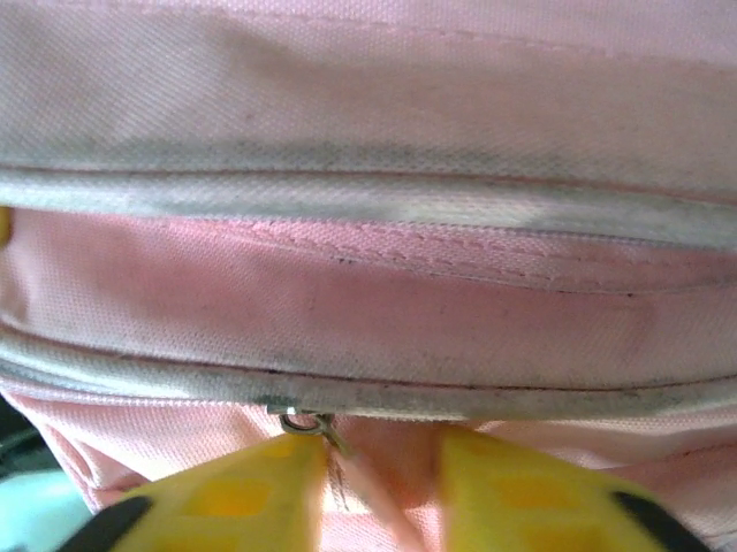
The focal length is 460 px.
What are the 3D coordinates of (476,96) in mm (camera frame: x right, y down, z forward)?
(16, -28, 69)

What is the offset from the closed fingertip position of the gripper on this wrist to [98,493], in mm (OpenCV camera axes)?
(-63, 14, 8)

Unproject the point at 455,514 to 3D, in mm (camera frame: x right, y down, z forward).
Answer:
(14, 37, 72)

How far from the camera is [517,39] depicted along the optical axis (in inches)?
2.84

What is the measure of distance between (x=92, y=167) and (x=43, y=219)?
2.7cm

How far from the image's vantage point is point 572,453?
0.092 m

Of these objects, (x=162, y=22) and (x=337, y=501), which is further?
(x=337, y=501)

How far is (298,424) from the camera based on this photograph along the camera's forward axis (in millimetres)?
85

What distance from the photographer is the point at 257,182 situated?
6.5cm

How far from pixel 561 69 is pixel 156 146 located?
6.4 centimetres

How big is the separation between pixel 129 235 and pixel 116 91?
0.082ft

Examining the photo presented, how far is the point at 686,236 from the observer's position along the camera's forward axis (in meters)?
0.069

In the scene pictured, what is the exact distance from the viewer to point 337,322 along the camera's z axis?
2.96 inches

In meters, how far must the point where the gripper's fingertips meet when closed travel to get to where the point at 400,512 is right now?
0.014

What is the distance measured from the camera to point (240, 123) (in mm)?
66

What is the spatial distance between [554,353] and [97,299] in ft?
0.258

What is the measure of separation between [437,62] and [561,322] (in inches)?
1.83

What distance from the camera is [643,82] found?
75mm

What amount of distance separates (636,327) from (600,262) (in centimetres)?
1.3

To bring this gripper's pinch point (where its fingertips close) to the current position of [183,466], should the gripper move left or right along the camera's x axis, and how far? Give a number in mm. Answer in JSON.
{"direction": "left", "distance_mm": 40}

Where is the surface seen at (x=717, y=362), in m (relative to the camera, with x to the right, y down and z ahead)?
(0.059, 0.014, 0.076)

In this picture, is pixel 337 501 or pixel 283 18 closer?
pixel 283 18

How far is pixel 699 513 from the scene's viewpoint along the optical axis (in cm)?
9.5
